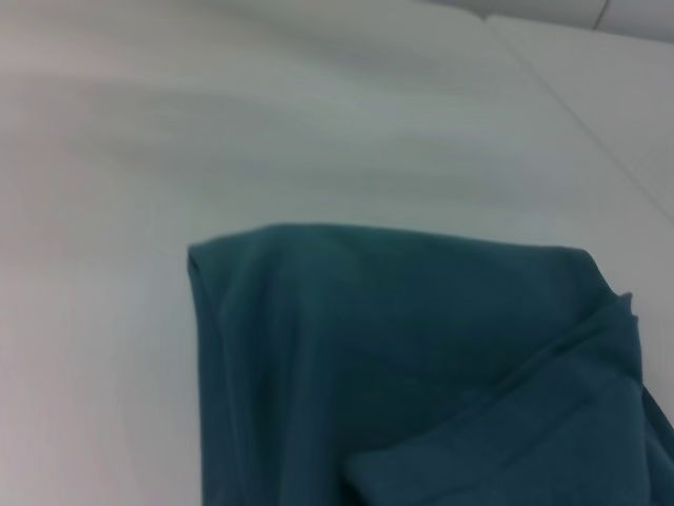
Q1. Let me know whether the spot at pixel (158, 254) is farther from the camera than 200 mm. Format: JSON
A1. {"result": true}

Q2. Give me the depth of the spot at pixel (162, 221). (Unit: millimeters) Format: JSON
A2. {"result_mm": 353}

Q3. Looking at this photo, what's the depth of the spot at pixel (129, 147), in millimeters? Format: JSON
A3. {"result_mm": 399}

Q4. Tell me the distance between the camera and the spot at pixel (371, 177). (Unit: millimeters) Format: JSON
A4. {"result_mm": 442}

Q5. What is the depth value of the spot at pixel (636, 77), in millimeters? Format: JSON
A5. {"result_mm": 757}

